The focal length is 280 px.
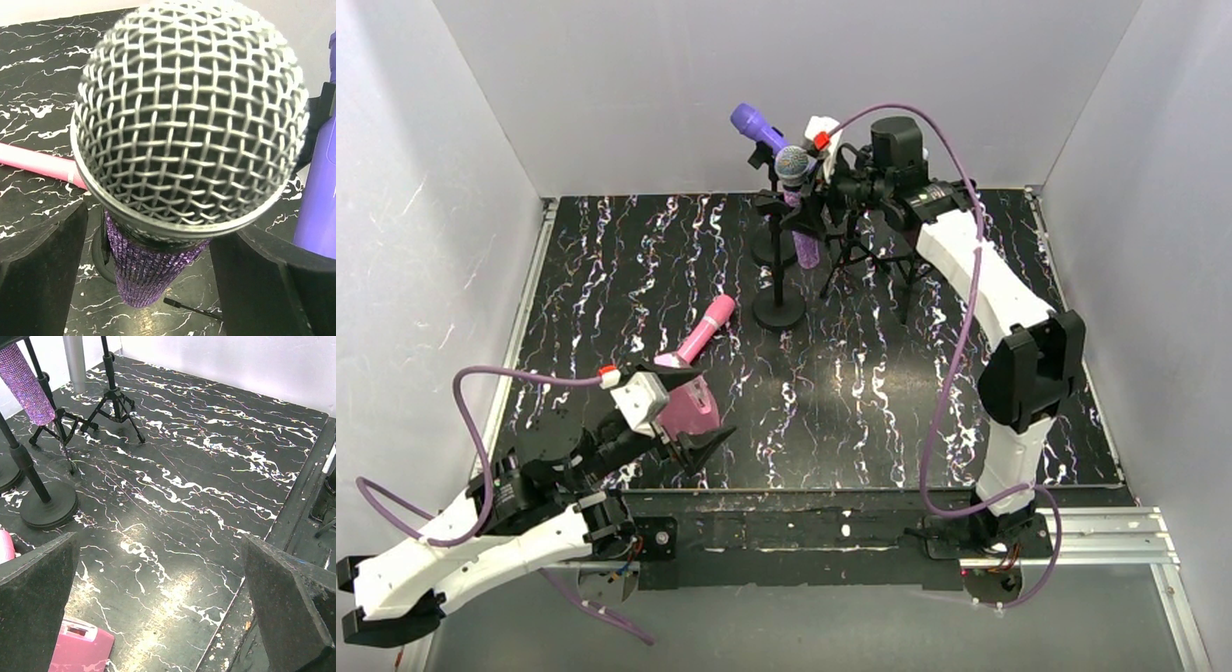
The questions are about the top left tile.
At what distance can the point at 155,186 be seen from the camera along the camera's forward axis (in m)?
0.060

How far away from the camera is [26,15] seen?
1.893 feet

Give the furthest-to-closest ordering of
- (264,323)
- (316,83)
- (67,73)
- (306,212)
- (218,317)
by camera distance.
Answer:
(67,73)
(316,83)
(218,317)
(306,212)
(264,323)

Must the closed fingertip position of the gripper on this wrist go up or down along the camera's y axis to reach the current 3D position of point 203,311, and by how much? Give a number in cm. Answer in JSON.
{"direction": "down", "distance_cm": 18.5}

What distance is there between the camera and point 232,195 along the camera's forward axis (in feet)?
0.206

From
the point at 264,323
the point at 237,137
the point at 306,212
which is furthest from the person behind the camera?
the point at 306,212

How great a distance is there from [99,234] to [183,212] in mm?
378

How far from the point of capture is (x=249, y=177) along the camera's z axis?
6.2 cm

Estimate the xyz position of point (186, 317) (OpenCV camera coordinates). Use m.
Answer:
(0.025, 0.213, 0.390)

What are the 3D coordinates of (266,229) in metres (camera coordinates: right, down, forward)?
(0.163, 0.103, 0.464)

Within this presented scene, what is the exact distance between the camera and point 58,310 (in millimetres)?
101

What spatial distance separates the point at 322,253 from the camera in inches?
8.20

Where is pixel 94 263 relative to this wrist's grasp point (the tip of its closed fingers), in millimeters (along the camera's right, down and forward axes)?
(-96, 119, 245)

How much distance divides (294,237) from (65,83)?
477 millimetres

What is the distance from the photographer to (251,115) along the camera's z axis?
0.057m

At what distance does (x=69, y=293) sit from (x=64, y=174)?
324mm

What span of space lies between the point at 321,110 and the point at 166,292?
1.025 feet

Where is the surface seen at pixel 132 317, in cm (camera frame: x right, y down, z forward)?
(-5.0, 21.0, 37.8)

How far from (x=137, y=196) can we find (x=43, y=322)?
0.060m

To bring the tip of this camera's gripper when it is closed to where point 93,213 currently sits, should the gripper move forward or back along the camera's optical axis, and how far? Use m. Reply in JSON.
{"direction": "forward", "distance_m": 0.279}

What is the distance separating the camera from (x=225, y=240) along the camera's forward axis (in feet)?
0.380

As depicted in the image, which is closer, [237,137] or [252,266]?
[237,137]

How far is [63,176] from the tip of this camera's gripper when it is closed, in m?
0.307

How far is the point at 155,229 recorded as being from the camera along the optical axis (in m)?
0.065

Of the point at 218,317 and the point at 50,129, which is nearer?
the point at 218,317

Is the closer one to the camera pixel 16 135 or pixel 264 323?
pixel 264 323

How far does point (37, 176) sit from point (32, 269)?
0.400 metres
